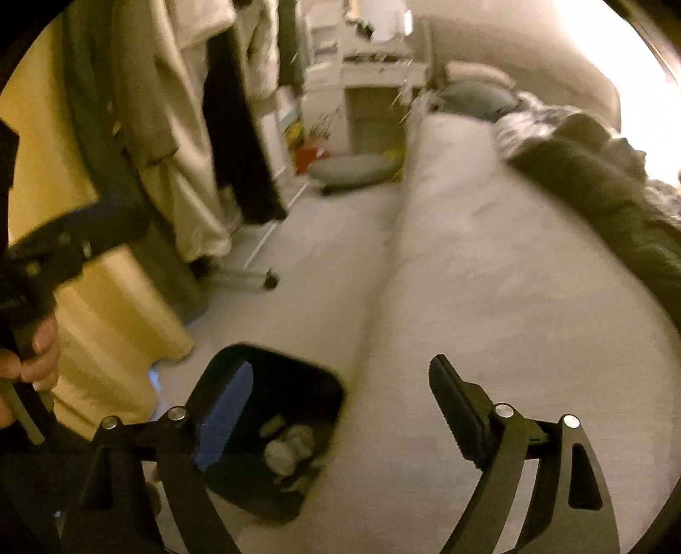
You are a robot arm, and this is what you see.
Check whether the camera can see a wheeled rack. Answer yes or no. yes
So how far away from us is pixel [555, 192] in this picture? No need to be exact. 31cm
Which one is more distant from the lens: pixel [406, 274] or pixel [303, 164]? pixel [303, 164]
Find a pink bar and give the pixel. not in view
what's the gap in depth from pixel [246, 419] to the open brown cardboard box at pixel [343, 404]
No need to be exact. not in frame
